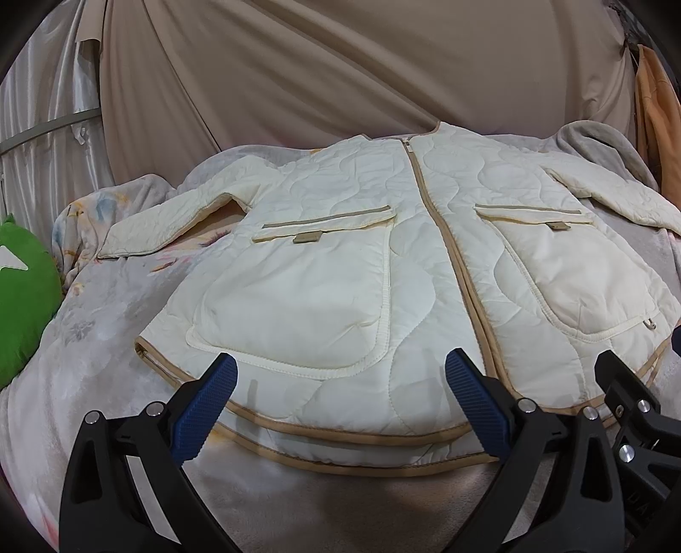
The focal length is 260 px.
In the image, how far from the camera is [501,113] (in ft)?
1.463

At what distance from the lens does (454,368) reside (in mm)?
98

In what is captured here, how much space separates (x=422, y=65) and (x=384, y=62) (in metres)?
0.084

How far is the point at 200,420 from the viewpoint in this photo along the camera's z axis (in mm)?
71

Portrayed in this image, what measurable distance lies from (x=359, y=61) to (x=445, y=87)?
199mm

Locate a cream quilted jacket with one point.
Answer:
(409, 264)

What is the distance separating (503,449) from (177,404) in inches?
4.05

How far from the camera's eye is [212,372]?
8.9 centimetres

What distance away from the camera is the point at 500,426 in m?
0.058

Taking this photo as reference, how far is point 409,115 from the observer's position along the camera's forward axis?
491 mm

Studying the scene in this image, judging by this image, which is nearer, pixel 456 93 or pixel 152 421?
pixel 152 421

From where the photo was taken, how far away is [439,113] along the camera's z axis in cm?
47.7

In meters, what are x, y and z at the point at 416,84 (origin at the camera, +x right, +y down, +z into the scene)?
(0.167, -0.426, 0.437)

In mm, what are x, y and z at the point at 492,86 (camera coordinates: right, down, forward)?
(355, -450, 406)

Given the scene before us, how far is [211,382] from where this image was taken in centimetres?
8.5

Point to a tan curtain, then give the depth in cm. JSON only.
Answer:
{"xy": [341, 64], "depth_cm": 42.1}

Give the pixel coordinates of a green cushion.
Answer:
[21,298]

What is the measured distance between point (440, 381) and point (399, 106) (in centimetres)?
57.6
